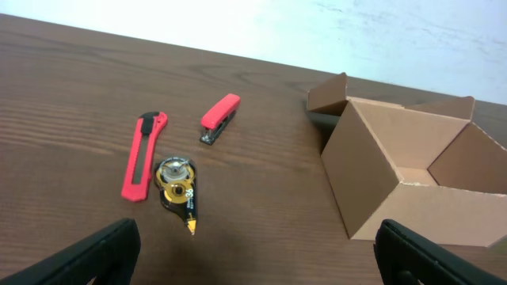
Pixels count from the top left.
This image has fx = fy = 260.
With columns numbered from the right edge, is the column shift that would bring the box at pixel 414,162 to the centre positive or negative?
positive
Shifting the gripper to the camera's left: is that moving closer to the red cutter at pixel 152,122?
yes
